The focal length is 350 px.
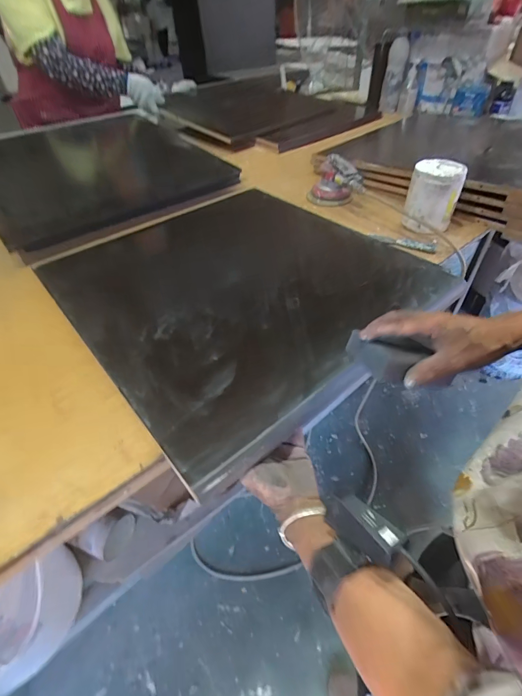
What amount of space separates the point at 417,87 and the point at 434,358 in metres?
1.550

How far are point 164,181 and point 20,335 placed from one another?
0.483 metres

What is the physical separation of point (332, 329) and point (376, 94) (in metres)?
1.439

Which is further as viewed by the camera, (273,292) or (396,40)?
(396,40)

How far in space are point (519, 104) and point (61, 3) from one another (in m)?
1.513

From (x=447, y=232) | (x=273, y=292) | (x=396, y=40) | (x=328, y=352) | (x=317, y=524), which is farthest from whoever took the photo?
(x=396, y=40)

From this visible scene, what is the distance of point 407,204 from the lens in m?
0.750

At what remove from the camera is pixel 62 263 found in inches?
26.59

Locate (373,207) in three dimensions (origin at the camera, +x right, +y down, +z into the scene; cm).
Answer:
(26.7, -33.3, 82.9)

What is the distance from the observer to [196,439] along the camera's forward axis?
40.3cm

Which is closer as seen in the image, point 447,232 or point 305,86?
point 447,232

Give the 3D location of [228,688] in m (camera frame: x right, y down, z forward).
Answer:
(-0.077, 0.806, 0.826)

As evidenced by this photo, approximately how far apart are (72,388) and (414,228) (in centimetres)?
72.4

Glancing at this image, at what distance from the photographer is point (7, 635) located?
0.548 meters

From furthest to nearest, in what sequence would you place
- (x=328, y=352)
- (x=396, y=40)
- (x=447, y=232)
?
(x=396, y=40), (x=447, y=232), (x=328, y=352)

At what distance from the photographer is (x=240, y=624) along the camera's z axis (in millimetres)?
906

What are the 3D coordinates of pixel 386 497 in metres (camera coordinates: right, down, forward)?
(0.399, 0.475, 1.112)

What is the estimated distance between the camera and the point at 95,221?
2.555ft

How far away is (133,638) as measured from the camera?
896 millimetres

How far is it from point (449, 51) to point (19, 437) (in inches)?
71.00

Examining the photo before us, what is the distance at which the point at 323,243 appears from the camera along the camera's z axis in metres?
0.729

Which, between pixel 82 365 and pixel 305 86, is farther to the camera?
pixel 305 86

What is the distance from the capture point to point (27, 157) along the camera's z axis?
918 mm
